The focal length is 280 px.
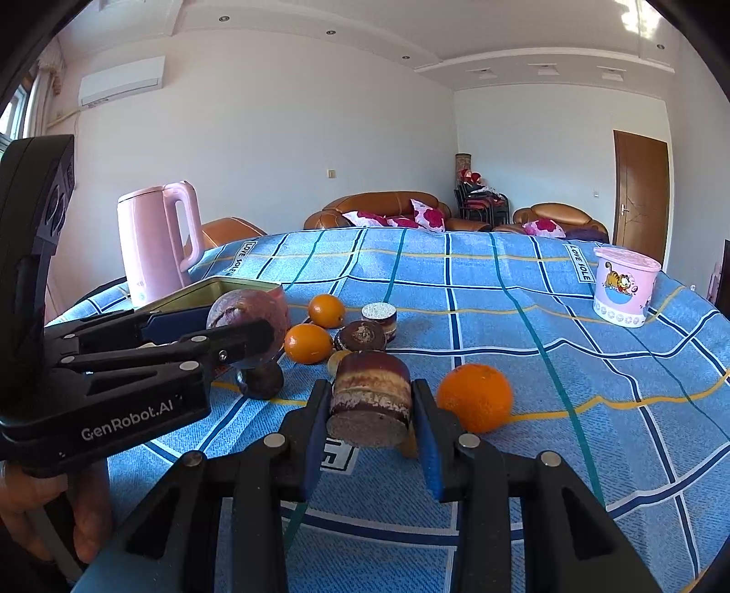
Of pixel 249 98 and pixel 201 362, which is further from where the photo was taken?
pixel 249 98

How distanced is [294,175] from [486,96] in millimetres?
3423

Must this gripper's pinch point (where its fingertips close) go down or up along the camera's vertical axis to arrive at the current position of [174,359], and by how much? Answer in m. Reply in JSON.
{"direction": "up", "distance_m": 0.019}

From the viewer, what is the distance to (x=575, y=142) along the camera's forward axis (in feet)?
8.260

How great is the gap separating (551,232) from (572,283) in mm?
3042

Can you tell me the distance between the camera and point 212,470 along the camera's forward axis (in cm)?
6.3

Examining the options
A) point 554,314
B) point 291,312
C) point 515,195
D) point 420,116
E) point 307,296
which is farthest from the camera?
point 515,195

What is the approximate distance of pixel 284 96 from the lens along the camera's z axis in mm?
2033

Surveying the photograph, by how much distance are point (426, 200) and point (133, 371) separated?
361.1 centimetres

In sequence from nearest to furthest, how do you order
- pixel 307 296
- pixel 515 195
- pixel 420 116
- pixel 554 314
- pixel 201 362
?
pixel 201 362 → pixel 554 314 → pixel 307 296 → pixel 420 116 → pixel 515 195

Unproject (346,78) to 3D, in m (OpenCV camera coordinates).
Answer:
(-0.254, -2.682, 2.347)

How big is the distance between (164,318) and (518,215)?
13.175 ft

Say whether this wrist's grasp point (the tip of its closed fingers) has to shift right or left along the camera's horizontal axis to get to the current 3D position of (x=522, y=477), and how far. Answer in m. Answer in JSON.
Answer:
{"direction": "right", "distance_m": 0.043}

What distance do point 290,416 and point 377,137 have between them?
3531 mm

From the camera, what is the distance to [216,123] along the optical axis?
1.740m

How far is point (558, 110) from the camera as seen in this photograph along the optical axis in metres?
2.471

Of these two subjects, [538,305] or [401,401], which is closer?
[401,401]

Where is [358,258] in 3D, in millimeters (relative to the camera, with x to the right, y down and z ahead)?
(-16, -89, 442)

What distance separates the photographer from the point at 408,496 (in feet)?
0.384

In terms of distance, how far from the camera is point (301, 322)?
304mm

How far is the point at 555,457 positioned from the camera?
6.1 centimetres

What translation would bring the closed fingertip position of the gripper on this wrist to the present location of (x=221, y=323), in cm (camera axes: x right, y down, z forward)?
(-8.0, -3.1, 0.8)

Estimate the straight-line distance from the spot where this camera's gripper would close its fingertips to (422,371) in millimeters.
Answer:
91

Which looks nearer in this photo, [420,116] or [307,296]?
[307,296]

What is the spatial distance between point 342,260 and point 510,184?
4.178 meters

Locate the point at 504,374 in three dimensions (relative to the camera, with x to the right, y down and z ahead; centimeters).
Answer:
(10.5, 4.6, 19.5)

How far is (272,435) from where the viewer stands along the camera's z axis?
0.076m
